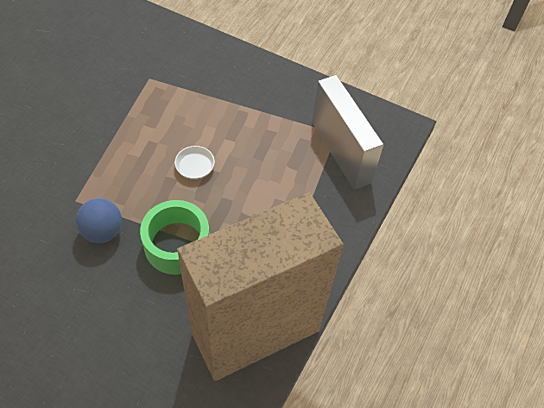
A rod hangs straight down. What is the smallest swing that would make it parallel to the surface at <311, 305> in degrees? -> approx. 0°
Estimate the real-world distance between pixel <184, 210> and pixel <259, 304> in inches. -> approx. 11.4 inches
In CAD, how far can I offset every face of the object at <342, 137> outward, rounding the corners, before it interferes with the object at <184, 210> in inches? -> approx. 9.5 inches
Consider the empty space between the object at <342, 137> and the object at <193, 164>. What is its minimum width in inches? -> approx. 7.2 inches
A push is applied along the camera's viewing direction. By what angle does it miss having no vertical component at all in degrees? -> approx. 58°
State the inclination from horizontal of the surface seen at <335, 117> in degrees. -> approx. 90°
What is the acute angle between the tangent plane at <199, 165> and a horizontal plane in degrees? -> approx. 0°
